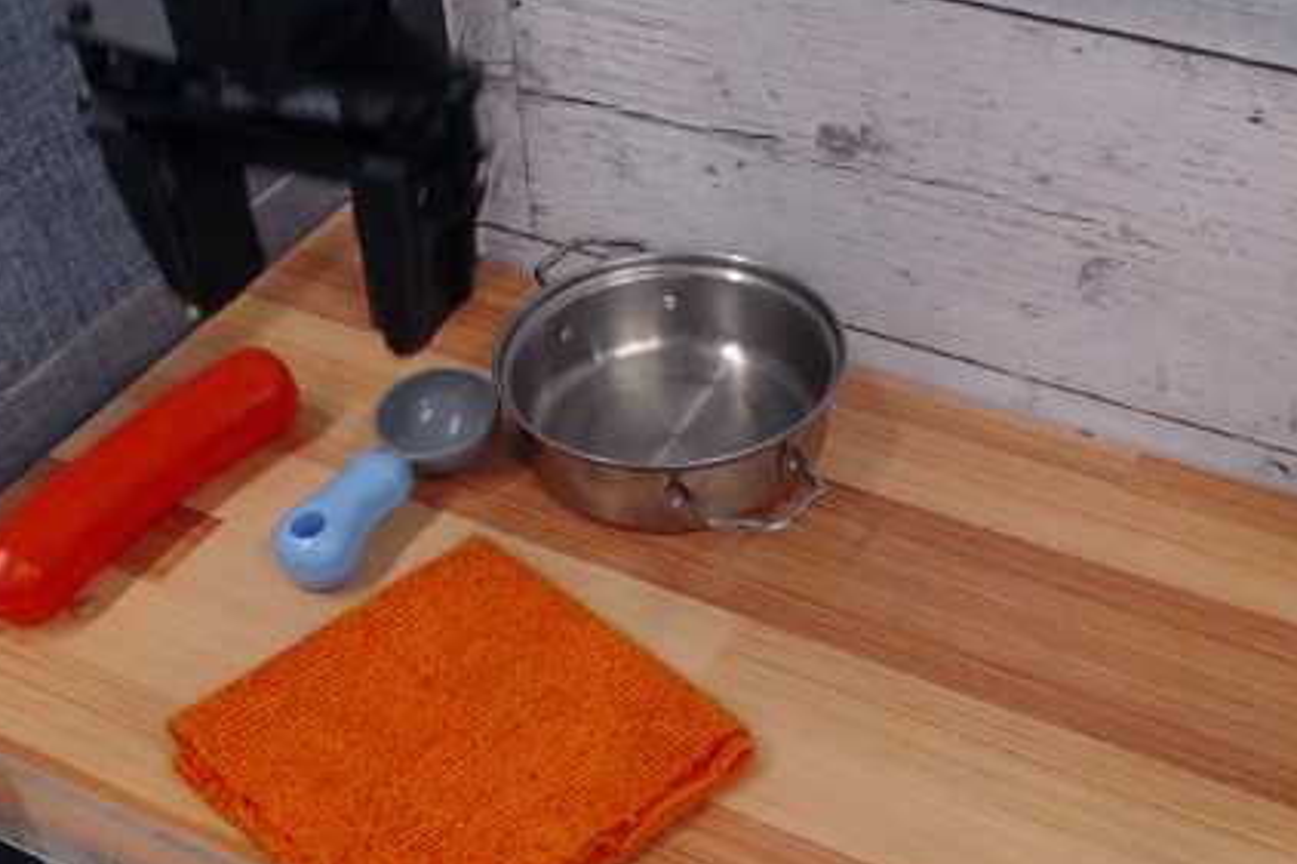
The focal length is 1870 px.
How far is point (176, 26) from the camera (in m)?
0.380
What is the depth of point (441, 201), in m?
0.392
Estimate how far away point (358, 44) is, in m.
0.387
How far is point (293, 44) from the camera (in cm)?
37.8
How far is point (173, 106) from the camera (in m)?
0.410
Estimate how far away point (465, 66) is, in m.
0.377
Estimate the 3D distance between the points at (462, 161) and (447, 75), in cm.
1.8
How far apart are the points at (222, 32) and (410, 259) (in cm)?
5.7
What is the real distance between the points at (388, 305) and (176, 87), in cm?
7.0
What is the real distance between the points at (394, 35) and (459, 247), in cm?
4.9
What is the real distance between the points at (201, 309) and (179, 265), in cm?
1.3
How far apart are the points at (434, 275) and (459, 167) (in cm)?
3.8
